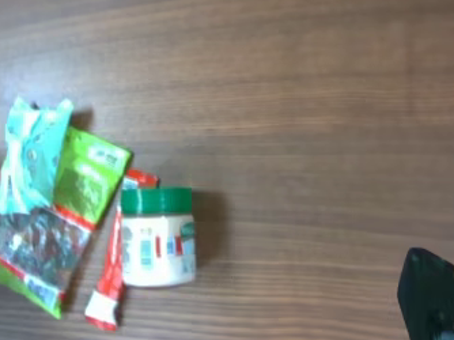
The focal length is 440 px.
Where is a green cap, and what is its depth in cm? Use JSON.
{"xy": [166, 200], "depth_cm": 37.7}
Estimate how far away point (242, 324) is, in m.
0.398
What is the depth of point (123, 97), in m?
0.480
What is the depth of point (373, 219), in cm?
38.3
